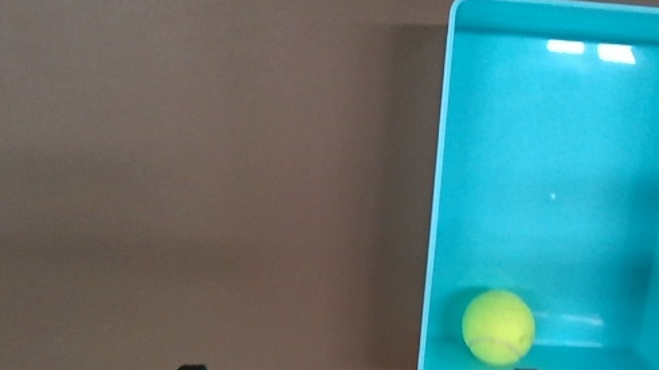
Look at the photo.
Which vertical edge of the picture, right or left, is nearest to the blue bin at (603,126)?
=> right
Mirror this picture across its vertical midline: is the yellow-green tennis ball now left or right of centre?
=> left
